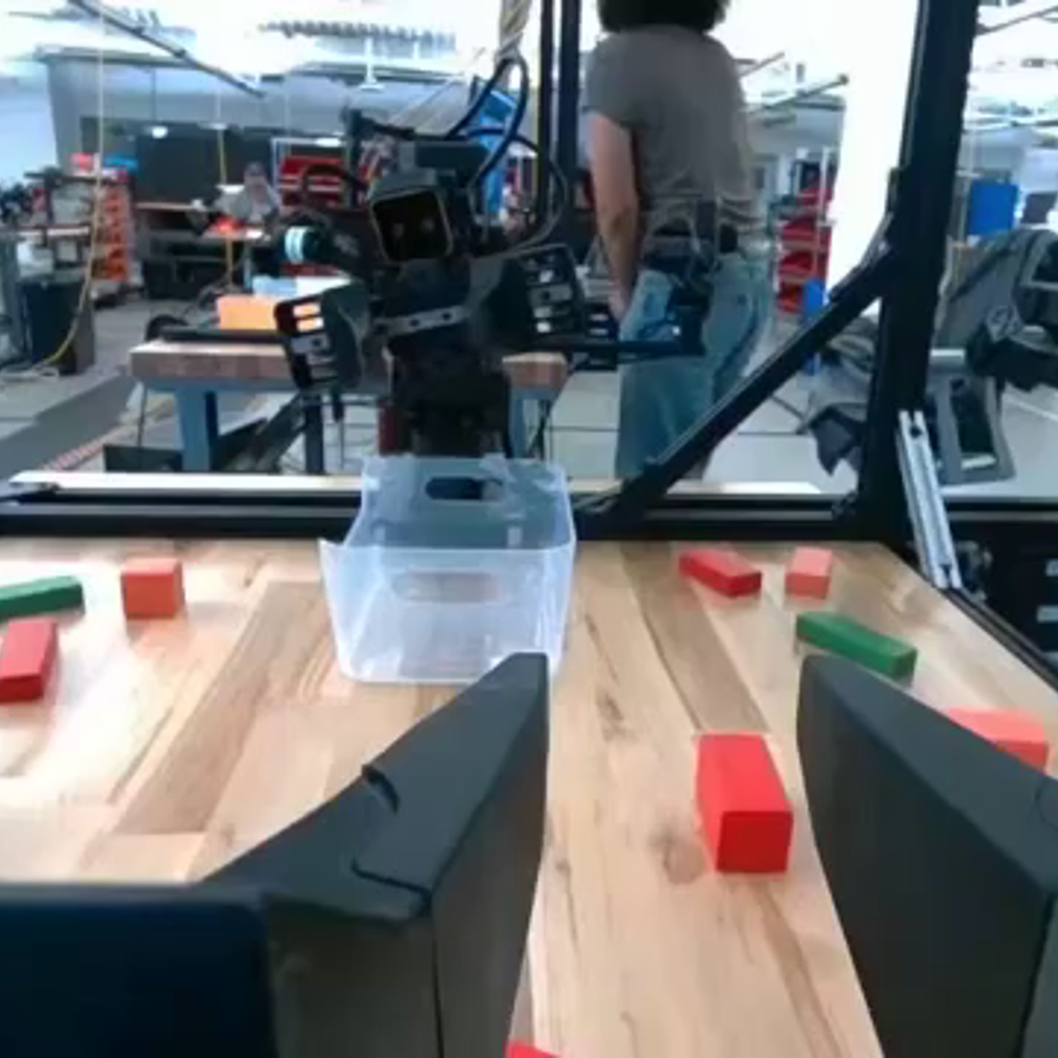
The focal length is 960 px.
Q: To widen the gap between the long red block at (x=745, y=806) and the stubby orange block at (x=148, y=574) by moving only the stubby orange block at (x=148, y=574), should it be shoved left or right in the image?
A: left
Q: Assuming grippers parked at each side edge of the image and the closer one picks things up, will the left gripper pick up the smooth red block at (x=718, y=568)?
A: no
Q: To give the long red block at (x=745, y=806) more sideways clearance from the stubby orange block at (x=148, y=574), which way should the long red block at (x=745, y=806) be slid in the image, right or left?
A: right
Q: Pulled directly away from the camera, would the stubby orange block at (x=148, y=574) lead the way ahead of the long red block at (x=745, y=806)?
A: yes
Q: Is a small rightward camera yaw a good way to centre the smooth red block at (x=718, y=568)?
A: yes
